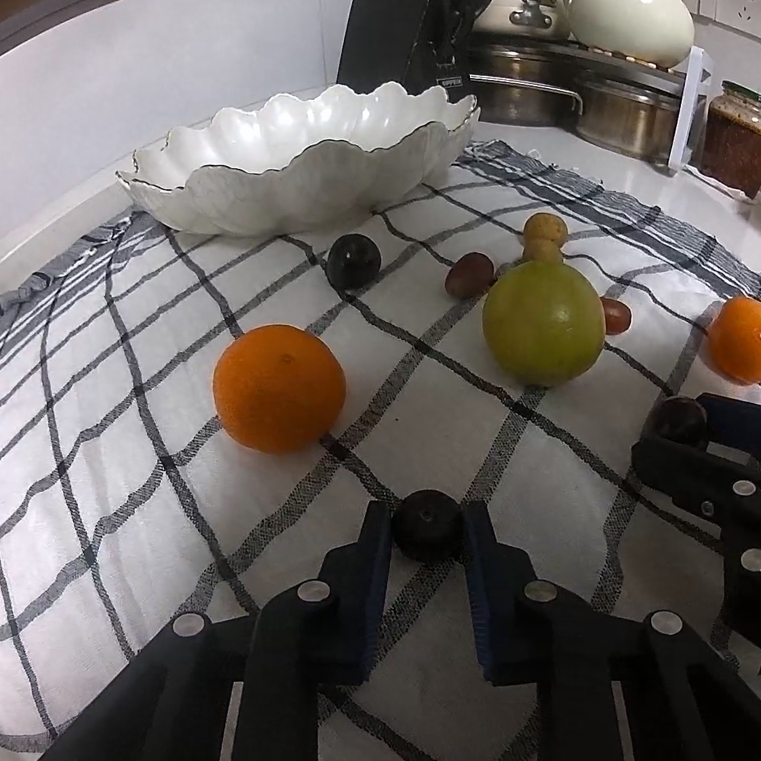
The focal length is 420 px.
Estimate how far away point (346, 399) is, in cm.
16.1
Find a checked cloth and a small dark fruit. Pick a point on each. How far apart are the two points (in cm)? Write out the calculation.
Checked cloth: at (92, 421), depth ≈ 15.4 cm
Small dark fruit: at (428, 526), depth ≈ 11.5 cm
Difference in the image plane ≈ 16.4 cm
Depth difference = 15.4 − 11.5 = 3.9 cm
Straight-line distance = √(difference in the image plane² + depth difference²) = √(16.4² + 3.9²) = 16.9 cm
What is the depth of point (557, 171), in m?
0.322
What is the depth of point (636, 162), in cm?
38.9
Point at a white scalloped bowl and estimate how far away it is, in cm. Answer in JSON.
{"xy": [302, 157], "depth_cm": 17.1}
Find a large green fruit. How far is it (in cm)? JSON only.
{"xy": [543, 323], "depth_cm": 13.6}
